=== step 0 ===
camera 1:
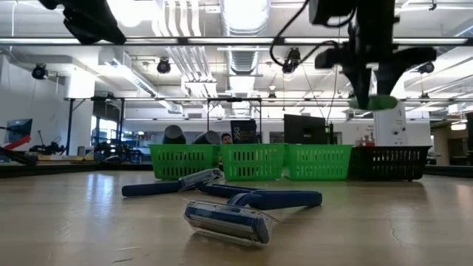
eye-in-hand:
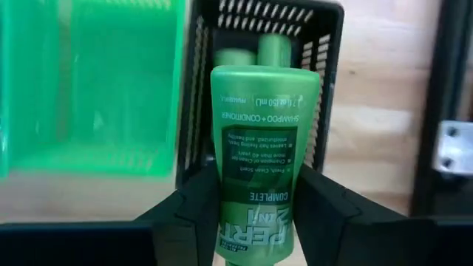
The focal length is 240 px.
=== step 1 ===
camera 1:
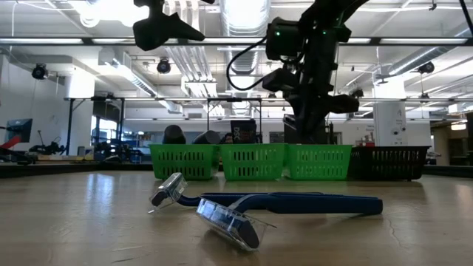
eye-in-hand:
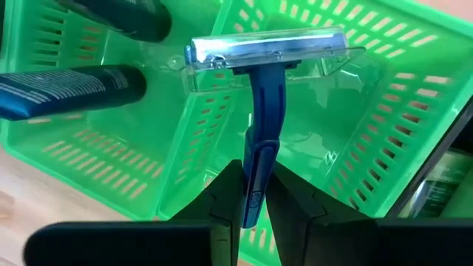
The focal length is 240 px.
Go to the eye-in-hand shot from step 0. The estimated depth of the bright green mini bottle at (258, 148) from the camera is 79 millimeters.
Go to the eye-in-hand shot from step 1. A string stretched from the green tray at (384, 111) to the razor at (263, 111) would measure 117 millimeters.
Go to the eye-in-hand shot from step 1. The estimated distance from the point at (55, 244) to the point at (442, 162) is 175 millimeters.
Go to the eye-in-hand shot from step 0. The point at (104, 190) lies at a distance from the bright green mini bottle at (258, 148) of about 209 millimeters.
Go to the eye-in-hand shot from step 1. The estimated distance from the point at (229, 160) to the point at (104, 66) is 108 millimeters.
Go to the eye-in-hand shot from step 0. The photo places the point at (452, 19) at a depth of 230 millimeters.
